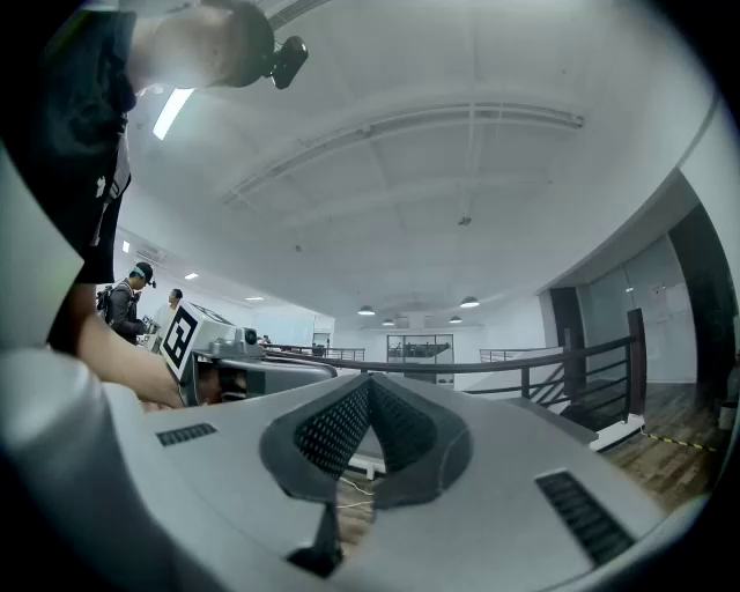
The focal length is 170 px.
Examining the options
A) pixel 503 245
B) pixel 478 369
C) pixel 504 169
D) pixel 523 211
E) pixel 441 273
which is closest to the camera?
pixel 478 369

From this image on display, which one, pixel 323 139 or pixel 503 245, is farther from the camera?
pixel 503 245

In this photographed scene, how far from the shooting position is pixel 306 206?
3.111 meters

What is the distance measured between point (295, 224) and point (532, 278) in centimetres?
534.6

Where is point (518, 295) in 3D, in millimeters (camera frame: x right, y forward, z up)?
(3735, 3673, -117)

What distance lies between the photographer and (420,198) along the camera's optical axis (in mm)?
2846

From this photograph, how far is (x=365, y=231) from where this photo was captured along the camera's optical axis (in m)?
3.805

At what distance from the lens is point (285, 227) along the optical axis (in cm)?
362.6

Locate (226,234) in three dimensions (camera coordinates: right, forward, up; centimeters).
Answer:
(-319.8, 309.2, 124.8)

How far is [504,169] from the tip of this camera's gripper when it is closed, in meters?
3.456

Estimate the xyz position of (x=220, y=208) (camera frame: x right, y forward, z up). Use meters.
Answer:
(-2.997, 2.630, 1.630)

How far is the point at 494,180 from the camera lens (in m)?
2.246

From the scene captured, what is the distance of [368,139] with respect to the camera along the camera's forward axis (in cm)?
175.2

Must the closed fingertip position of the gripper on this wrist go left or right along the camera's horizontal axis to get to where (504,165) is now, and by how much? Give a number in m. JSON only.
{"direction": "right", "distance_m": 2.063}

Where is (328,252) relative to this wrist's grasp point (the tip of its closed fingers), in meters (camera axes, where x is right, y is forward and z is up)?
(-1.120, 4.392, 1.067)

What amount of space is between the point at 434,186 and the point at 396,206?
0.780 meters

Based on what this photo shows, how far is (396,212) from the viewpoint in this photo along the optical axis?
10.543 ft

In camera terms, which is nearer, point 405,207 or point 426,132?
point 426,132

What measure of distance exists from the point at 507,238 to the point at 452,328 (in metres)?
5.331

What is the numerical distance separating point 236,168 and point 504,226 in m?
5.250

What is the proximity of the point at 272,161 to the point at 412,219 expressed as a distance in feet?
8.795

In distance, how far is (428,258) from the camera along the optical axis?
4.649 meters

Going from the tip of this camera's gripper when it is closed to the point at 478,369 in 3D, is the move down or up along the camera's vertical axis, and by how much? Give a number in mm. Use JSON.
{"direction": "down", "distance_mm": 607}

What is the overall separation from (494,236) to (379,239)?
9.132 feet

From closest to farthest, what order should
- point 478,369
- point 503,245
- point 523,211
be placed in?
1. point 478,369
2. point 523,211
3. point 503,245

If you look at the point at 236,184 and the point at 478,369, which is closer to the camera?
the point at 478,369

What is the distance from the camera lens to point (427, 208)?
3.081 metres
